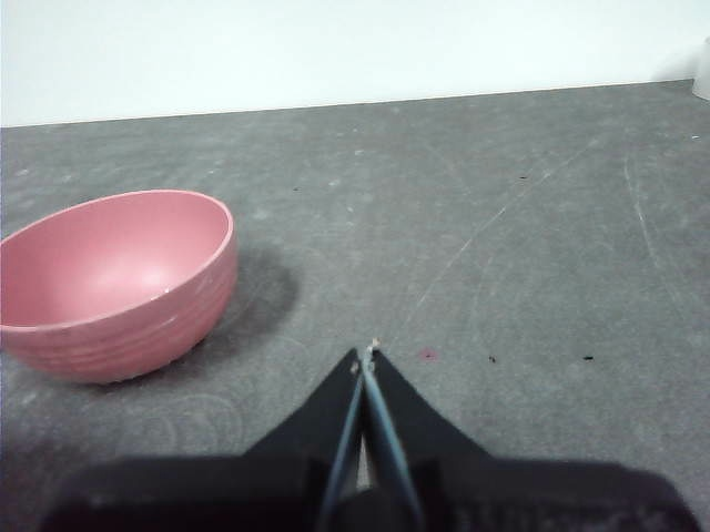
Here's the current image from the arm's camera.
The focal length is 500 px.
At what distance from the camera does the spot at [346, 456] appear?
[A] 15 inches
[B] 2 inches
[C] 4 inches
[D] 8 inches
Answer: C
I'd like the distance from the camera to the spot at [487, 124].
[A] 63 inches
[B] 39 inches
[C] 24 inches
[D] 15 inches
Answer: C
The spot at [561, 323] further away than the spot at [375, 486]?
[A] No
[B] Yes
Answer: B
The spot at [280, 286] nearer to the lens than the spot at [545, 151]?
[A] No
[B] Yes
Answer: B
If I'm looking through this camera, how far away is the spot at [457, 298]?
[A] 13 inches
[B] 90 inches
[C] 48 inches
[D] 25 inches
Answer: A
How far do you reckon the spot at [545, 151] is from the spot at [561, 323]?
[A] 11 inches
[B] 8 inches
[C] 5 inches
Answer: A
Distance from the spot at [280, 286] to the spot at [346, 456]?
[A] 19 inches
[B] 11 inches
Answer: B
